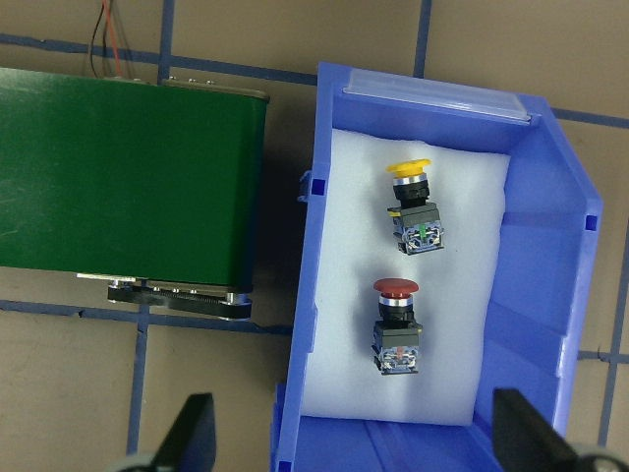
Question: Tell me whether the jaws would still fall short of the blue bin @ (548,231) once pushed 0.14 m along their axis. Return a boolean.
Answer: true

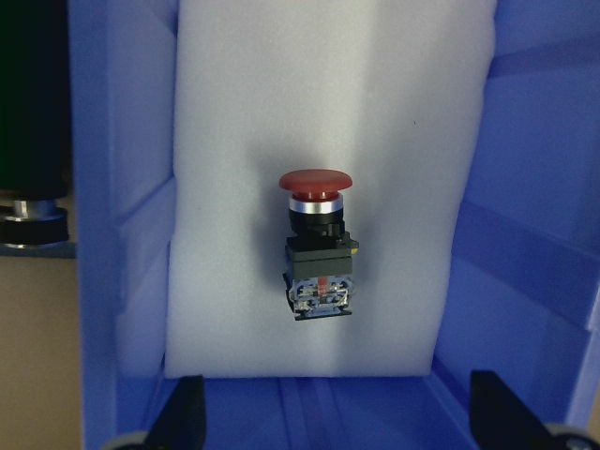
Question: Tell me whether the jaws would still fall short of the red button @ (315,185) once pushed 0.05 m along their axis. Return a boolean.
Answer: true

